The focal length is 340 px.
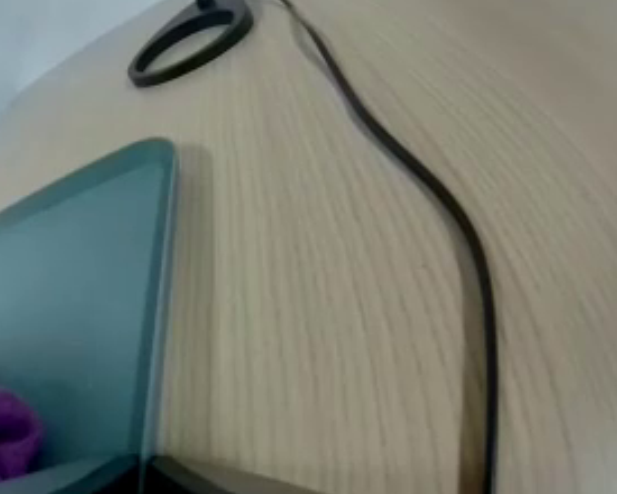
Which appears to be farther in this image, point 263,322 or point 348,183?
point 348,183

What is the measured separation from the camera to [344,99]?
197 millimetres

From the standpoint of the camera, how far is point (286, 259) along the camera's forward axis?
0.137 metres

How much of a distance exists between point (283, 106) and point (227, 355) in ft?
0.508

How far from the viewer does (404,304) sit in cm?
11.6

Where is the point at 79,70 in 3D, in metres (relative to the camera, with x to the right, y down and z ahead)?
(-0.357, -0.327, 0.471)

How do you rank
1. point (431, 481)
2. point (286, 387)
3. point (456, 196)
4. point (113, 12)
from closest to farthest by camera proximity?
point (431, 481) < point (286, 387) < point (456, 196) < point (113, 12)

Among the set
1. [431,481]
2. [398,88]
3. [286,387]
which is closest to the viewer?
[431,481]

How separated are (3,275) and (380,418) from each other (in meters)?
0.245

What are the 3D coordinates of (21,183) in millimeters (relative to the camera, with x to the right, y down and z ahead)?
(-282, -80, 263)

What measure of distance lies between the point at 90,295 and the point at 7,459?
89 mm

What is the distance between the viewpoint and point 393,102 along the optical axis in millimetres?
186

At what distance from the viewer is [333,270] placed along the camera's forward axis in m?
0.129

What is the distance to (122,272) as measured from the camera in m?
0.148

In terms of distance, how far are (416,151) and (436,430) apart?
11.3 cm

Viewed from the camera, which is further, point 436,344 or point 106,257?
point 106,257

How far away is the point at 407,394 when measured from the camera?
0.098 m

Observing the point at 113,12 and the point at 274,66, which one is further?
the point at 113,12

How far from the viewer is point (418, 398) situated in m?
0.097

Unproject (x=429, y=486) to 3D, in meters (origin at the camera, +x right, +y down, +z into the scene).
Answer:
(0.037, 0.059, 0.082)

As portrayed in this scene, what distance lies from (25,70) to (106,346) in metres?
0.856

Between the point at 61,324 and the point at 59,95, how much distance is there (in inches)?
18.82

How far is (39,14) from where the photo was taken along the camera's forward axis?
517mm
